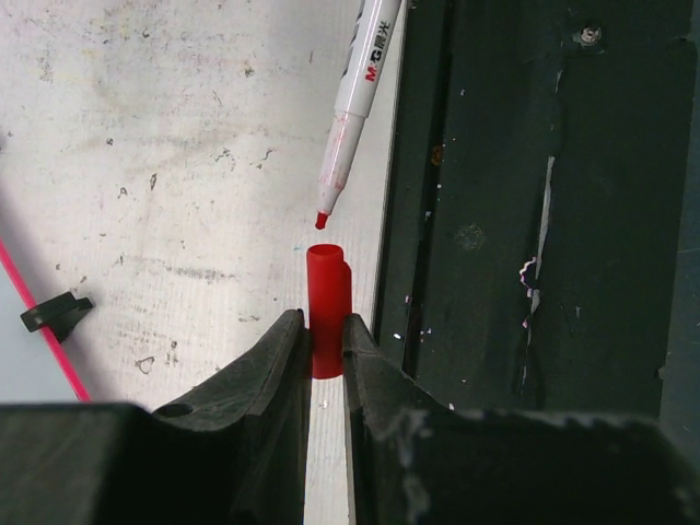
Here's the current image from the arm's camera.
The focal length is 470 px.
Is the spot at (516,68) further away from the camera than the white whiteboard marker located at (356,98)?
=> yes
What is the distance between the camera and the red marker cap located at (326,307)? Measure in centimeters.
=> 14 centimeters
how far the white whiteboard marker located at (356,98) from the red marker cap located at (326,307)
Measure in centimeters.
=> 6 centimeters
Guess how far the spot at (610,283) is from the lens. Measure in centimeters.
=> 26 centimeters
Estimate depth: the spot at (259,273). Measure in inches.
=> 12 inches
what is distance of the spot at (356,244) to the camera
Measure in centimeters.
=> 29 centimeters
